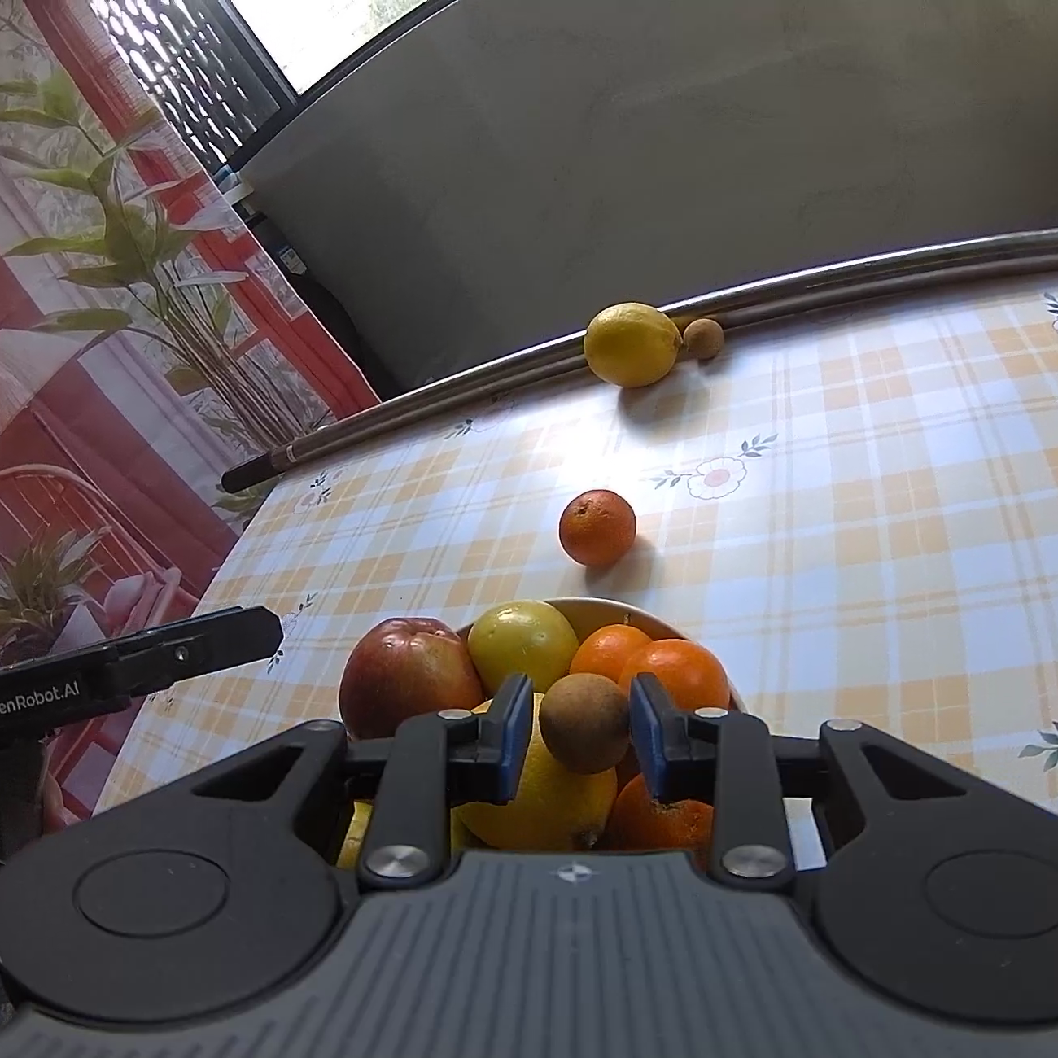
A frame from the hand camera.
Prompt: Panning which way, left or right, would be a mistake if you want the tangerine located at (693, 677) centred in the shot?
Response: left

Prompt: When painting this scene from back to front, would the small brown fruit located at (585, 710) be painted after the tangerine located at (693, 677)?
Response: yes

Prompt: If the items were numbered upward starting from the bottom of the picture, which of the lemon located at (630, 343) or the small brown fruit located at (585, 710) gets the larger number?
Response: the lemon

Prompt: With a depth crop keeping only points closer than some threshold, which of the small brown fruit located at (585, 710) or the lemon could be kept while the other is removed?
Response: the small brown fruit

